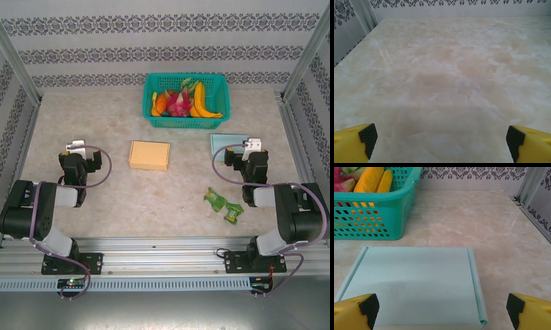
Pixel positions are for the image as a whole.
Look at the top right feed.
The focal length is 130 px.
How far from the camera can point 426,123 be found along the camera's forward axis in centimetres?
18.1

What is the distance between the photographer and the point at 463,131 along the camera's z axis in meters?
0.170

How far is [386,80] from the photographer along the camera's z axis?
0.803ft

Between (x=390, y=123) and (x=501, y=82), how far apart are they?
0.604ft

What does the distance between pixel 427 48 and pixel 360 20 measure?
0.277 m

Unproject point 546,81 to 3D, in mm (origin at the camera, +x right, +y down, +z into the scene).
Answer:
(172, -1, 214)

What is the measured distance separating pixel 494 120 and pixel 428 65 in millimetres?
155

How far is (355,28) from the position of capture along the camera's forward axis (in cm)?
40.3

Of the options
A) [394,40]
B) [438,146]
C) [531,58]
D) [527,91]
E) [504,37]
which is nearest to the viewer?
[438,146]

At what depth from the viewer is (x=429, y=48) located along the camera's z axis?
30.3cm

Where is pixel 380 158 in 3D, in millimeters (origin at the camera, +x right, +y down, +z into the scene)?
(-71, 89, 156)

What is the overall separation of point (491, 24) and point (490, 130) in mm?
302

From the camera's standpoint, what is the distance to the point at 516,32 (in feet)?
1.066

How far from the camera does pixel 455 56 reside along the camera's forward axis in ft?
0.908

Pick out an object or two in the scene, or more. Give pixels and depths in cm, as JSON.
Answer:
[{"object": "bare marble table", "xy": [445, 68], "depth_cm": 25.5}]

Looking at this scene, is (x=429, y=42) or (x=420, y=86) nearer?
(x=420, y=86)

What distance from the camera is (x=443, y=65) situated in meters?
0.261

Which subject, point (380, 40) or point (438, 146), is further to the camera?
point (380, 40)
